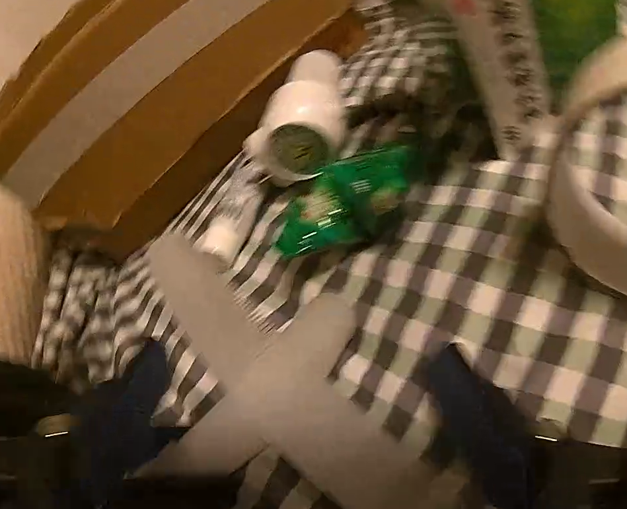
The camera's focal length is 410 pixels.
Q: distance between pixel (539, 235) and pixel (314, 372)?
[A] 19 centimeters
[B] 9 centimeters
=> B
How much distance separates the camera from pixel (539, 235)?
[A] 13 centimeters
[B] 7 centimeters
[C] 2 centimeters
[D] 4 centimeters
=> A
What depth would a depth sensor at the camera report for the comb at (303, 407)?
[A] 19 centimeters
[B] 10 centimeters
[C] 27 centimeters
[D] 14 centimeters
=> D
